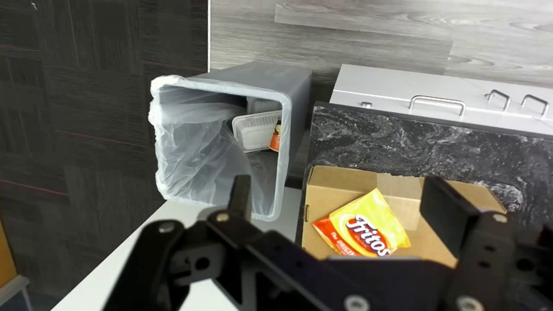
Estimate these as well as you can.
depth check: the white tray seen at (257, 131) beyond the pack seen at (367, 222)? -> Yes
